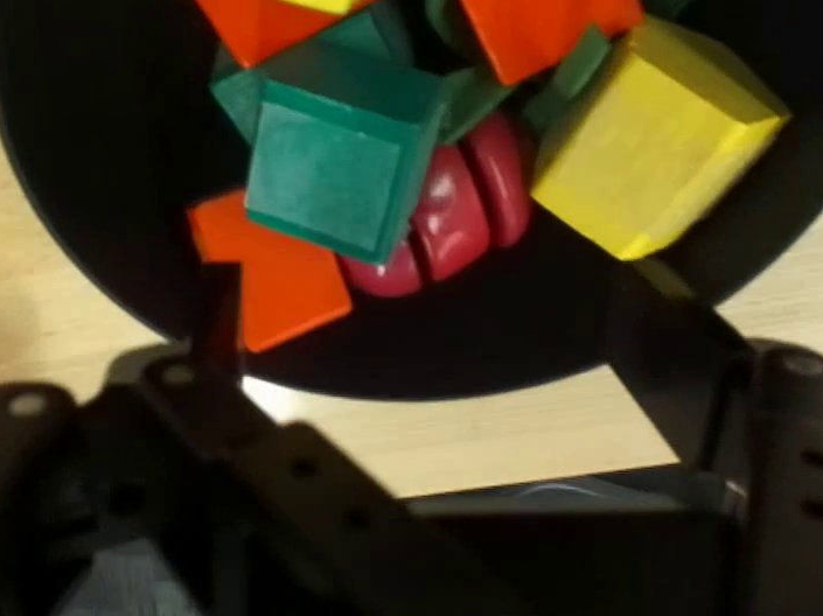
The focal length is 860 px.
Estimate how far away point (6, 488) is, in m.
0.094
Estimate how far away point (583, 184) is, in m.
0.181
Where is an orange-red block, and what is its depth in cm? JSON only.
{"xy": [295, 294], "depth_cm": 19.7}
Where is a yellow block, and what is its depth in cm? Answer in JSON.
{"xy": [651, 147], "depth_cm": 17.0}
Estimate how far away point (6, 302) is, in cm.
29.6
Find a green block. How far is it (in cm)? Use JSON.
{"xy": [325, 172], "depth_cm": 16.6}
